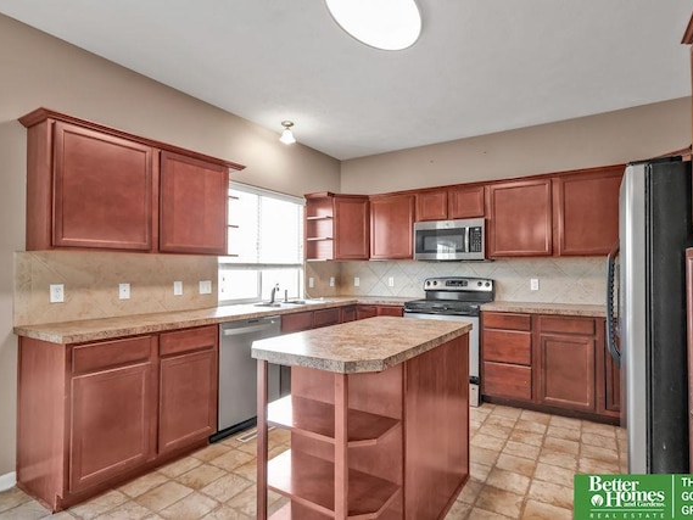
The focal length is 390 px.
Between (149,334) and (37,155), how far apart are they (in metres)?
1.23

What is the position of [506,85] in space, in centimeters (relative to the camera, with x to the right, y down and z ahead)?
(130, -141, 311)

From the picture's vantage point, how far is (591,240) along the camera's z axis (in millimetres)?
3385

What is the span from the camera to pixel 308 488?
159cm

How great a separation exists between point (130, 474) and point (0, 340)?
1.08 metres

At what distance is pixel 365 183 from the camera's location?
5.15m

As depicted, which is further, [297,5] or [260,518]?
[297,5]

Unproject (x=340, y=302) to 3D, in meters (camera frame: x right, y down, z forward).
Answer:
(-0.06, 0.45, 4.13)

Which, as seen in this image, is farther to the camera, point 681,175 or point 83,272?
point 83,272

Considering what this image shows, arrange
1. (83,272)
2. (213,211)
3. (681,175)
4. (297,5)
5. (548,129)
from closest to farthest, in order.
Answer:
(681,175), (297,5), (83,272), (213,211), (548,129)

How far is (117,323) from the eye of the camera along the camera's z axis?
8.14ft

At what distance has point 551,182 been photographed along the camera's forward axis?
3.56m

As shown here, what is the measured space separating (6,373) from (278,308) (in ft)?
5.74

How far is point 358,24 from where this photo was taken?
7.78 ft

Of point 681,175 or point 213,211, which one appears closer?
point 681,175

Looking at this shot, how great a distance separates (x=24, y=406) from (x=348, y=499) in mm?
2046

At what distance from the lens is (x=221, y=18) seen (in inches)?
92.0

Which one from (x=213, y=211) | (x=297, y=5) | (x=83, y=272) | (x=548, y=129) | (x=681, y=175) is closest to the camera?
(x=681, y=175)

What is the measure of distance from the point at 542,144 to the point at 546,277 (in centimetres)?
137

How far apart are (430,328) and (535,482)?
1.17 m

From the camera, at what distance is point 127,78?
2930 mm

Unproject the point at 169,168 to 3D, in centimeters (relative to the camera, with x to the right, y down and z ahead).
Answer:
(-127, -66, 285)

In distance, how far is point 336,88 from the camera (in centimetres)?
319
